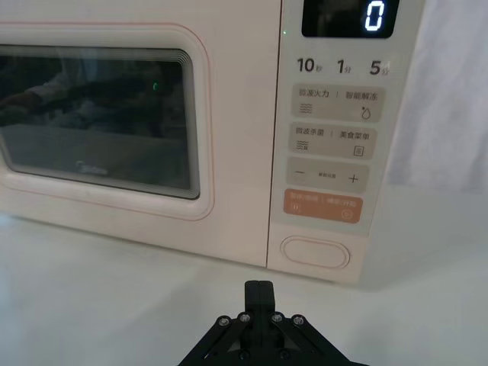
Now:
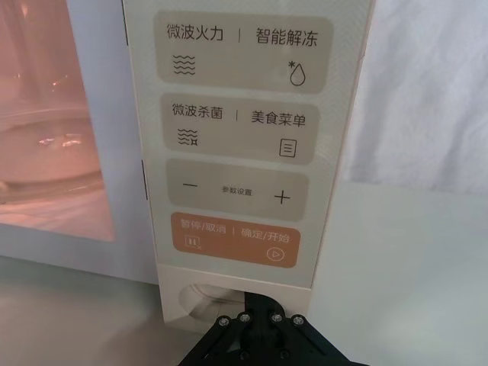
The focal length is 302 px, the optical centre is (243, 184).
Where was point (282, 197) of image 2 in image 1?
[353, 178]
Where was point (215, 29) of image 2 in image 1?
[324, 91]
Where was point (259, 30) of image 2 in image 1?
[347, 92]
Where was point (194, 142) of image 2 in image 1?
[306, 148]
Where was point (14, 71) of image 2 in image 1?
hidden
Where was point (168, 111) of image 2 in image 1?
[293, 131]
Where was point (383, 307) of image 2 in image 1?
[415, 268]
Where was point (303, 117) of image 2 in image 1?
[368, 134]
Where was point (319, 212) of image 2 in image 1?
[374, 187]
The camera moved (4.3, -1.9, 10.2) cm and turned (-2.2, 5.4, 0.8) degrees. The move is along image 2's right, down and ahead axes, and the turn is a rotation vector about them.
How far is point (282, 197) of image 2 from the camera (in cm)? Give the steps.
Match in image 1: (353, 178)
Lens distortion: small
Corrected for the turn = (353, 178) rotated by (2.2, -5.4, -0.8) degrees = (322, 165)
Disparity in x = 322 - 282 = 40 px
Pixels from centre = 322 - 243 = 79 px
Depth = (focal length * move right - pixels from centre * move ahead) / disparity = (302 * 4.3 - 79 * 10.2) / 40 = (1298.6 - 805.8) / 40 = 492.8 / 40 = 12.3 cm
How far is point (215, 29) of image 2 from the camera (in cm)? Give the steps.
Match in image 1: (324, 91)
Lens distortion: small
Corrected for the turn = (324, 91) rotated by (2.2, -5.4, -0.8) degrees = (294, 79)
Disparity in x = 294 - 215 = 79 px
Pixels from centre = 294 - 243 = 51 px
Depth = (focal length * move right - pixels from centre * move ahead) / disparity = (302 * 4.3 - 51 * 10.2) / 79 = (1298.6 - 520.2) / 79 = 778.4 / 79 = 9.9 cm
